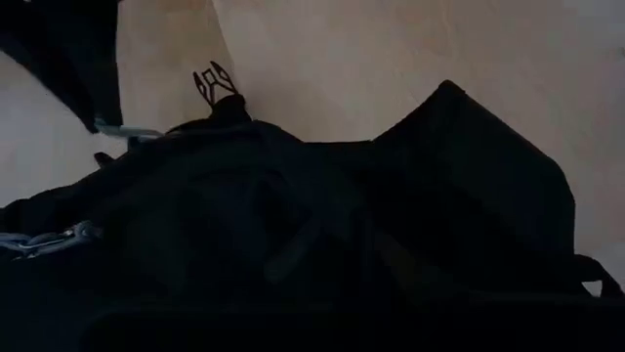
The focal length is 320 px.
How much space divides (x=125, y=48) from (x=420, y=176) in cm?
29.2

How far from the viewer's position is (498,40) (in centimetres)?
20.4

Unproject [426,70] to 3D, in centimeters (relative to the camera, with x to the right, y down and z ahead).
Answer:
(7.4, -7.2, 21.0)

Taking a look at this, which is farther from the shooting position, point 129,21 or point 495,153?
point 129,21

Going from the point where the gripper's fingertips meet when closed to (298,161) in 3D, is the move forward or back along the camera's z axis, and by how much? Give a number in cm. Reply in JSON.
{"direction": "forward", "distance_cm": 6.5}

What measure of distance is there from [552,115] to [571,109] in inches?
0.44

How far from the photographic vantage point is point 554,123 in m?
0.183

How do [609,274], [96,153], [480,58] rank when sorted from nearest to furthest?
[609,274] < [480,58] < [96,153]

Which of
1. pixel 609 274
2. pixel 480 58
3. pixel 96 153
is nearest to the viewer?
pixel 609 274

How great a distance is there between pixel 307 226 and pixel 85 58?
0.148 metres

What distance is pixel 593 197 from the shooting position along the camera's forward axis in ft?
0.555

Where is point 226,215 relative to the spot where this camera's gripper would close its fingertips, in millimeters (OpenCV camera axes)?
(-59, 1, 64)

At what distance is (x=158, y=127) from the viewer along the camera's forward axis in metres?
0.259

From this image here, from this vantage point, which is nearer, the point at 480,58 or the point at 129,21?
the point at 480,58

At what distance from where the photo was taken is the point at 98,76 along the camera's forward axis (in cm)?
17.2

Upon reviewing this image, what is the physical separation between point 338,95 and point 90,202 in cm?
16.9

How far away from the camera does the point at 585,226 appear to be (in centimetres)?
16.7

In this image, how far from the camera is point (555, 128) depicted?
0.183 meters

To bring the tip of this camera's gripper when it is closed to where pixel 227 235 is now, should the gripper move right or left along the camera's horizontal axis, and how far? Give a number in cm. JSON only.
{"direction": "left", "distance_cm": 5.7}

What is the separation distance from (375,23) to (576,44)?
0.414 feet

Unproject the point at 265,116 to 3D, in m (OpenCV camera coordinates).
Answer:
(-0.037, -0.046, 0.233)

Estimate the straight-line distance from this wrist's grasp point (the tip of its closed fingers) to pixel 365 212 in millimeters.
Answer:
60

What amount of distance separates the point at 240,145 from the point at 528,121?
172 millimetres

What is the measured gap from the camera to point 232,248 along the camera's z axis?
16.7 centimetres

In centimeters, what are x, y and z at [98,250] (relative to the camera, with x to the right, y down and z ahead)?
(-12.0, 3.9, 17.3)

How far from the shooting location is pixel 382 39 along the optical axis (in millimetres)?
225

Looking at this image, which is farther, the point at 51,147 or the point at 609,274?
the point at 51,147
